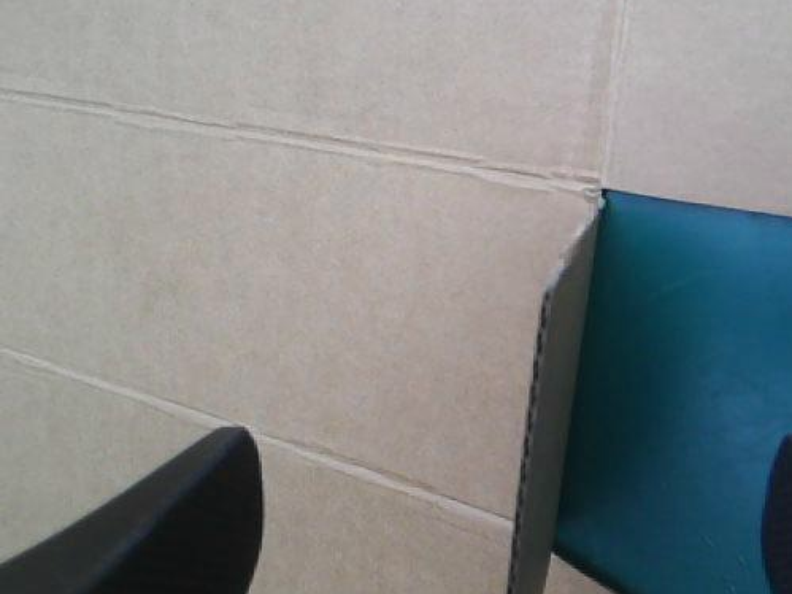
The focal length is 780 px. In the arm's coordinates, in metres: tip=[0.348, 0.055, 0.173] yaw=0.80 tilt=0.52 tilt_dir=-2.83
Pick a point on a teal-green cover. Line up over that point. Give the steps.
Teal-green cover: at (742, 329)
Where the gripper would land: (670, 367)
Gap right in the image: about 0.018 m
Gap up in the image: about 0.012 m
Image right, in the arm's axes = (cos(yaw), sin(yaw)) = (cos(0.80), sin(0.80)) = (0.697, 0.717)
Image up, in the arm's axes = (-sin(yaw), cos(yaw)) = (-0.717, 0.697)
Move = gap right * image right + gap up * image up = 0.018 * (0.697, 0.717) + 0.012 * (-0.717, 0.697) = (0.004, 0.021) m
Goal = tip + move = (0.348, 0.055) + (0.004, 0.021) = (0.352, 0.076) m
Length of the move = sqrt(0.004^2 + 0.021^2) = 0.021 m
Lined up before moving (within 0.02 m)? 0.021 >= 0.02, so no
